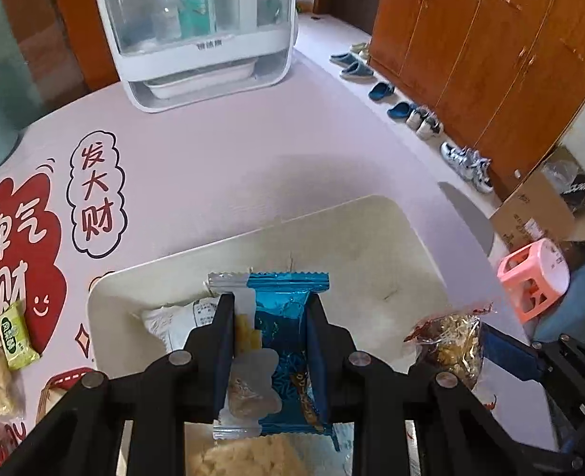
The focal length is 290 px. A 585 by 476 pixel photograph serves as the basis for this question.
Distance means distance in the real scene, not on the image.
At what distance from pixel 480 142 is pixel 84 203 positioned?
175.4cm

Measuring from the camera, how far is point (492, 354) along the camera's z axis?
12.8 centimetres

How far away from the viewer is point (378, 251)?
0.254 meters

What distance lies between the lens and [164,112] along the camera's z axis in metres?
0.369

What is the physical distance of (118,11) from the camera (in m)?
0.213

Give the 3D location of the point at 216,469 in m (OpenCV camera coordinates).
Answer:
(-0.051, 0.173, 0.161)

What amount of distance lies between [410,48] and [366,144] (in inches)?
63.80

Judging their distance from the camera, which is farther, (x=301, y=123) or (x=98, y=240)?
(x=301, y=123)

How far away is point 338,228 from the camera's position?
235mm

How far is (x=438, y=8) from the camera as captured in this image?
3.528 ft

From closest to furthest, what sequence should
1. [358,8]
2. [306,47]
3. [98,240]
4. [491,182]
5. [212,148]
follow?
1. [98,240]
2. [212,148]
3. [491,182]
4. [306,47]
5. [358,8]

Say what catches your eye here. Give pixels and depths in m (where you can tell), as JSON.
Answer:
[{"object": "yellow cake", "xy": [247, 468], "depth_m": 0.161}, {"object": "blue snack packet", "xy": [280, 345], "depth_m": 0.109}, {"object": "pink stool", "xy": [536, 274]}, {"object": "nut packet", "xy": [450, 345], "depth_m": 0.126}, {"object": "white bin", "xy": [366, 212], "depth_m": 0.230}, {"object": "cardboard box", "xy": [545, 203]}]

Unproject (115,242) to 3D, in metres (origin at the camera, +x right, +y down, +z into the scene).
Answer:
(-0.188, 0.006, 0.269)

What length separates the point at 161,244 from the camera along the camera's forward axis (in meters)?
0.275

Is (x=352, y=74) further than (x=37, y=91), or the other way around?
(x=352, y=74)

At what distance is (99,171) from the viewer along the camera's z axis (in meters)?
0.310

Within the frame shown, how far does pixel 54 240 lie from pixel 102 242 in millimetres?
74

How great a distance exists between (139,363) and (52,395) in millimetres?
119
